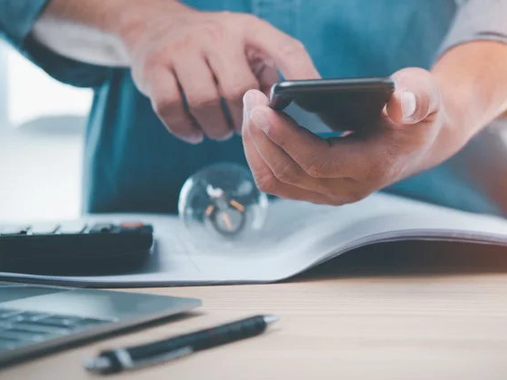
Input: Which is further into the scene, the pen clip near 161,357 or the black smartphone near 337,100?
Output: The black smartphone.
